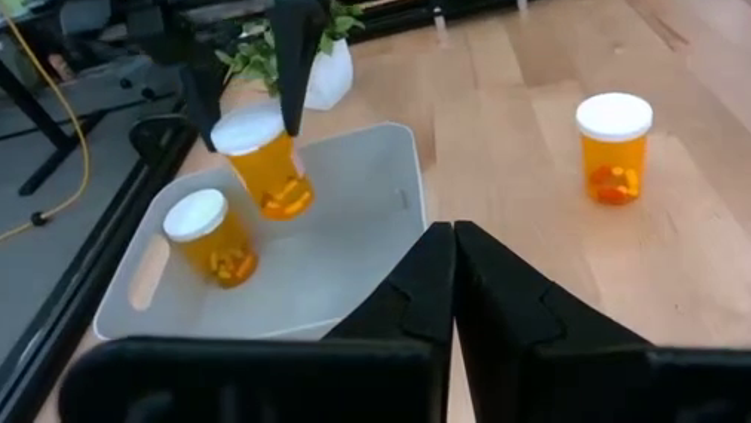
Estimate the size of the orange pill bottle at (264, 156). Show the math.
Real size ≈ 7.6 cm
Opposite edges: (234, 111), (301, 211)
Apparent size = √((301 - 234)² + (211 - 111)²) = 120 px
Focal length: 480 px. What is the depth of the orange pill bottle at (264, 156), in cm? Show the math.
Depth = focal length × real size / apparent size = 480 × 7.6 / 120 = 30.4 cm
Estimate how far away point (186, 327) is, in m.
0.328
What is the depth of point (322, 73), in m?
0.497
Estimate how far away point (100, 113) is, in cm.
281.8
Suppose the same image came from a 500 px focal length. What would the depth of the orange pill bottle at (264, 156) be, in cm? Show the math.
Depth = focal length × real size / apparent size = 500 × 7.6 / 120 = 31.7 cm
